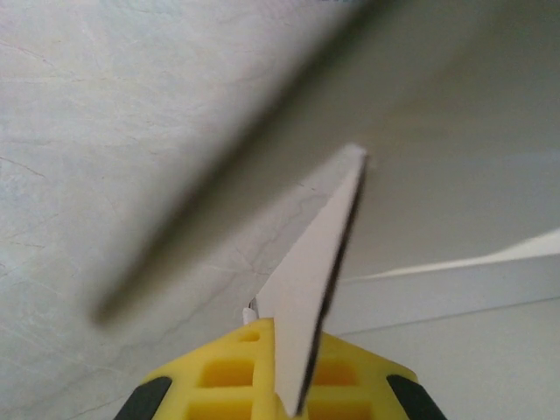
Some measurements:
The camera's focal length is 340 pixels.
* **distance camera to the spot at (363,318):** 18 cm
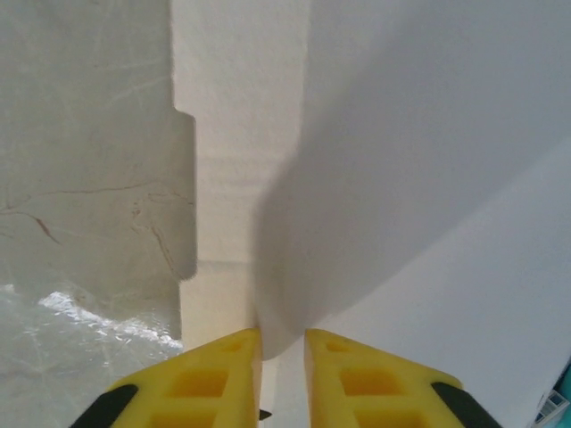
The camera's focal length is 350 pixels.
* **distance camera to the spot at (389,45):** 9 cm
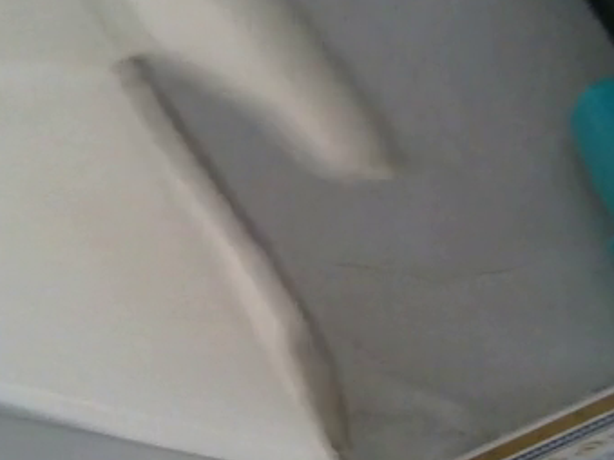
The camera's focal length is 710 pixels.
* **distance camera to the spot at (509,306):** 19 cm
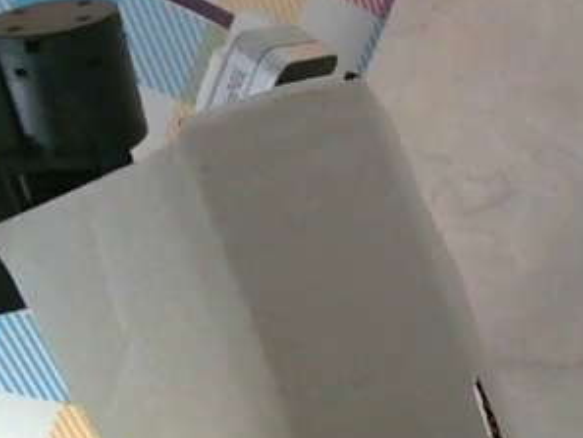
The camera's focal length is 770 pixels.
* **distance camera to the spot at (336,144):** 10 cm
